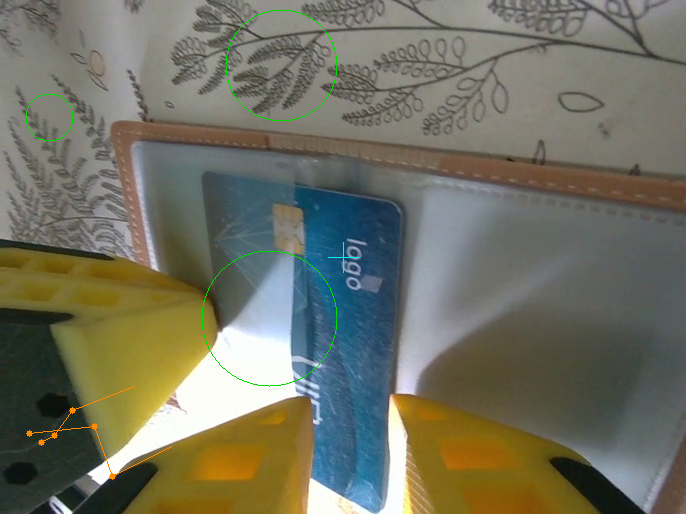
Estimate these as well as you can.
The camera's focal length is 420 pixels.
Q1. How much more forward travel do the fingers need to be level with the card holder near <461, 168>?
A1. 0.4 in

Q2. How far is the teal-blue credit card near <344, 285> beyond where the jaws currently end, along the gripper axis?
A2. 0.7 in

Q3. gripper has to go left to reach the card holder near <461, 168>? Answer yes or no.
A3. No

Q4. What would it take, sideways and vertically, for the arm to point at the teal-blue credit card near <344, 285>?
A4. Left by 0.1 in, then up by 0.9 in

